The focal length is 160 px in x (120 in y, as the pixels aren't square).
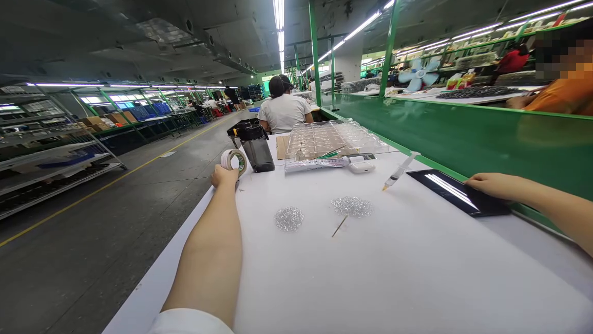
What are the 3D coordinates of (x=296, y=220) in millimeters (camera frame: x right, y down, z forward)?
(-1, 126, 293)

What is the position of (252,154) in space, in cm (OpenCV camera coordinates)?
(-13.4, -4.9, 47.9)

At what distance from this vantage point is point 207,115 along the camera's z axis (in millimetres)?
6772

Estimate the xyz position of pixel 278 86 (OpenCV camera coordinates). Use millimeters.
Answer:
(-144, -836, 1253)

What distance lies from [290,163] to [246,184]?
0.14 m

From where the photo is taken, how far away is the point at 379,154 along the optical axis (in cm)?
54.2

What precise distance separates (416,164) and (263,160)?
1.357ft

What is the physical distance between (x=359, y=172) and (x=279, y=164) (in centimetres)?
25.8

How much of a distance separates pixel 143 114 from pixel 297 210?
25.529ft

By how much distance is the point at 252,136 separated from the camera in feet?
1.45

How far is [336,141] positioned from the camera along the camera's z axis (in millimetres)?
649

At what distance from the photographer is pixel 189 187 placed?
1862 mm

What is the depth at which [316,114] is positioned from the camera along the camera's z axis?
1.79 metres

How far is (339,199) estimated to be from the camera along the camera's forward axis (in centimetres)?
33.4

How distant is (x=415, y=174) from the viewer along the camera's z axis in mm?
397

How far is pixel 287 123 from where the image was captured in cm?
132.6

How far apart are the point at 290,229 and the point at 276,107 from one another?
1.27m

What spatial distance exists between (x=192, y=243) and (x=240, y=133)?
34.0cm
